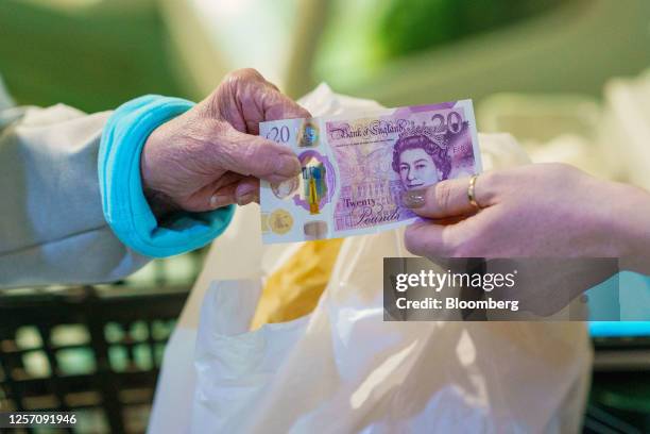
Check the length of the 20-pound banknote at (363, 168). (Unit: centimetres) 14.2 centimeters.
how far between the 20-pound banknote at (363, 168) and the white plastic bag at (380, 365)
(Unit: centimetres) 14.1 centimeters.
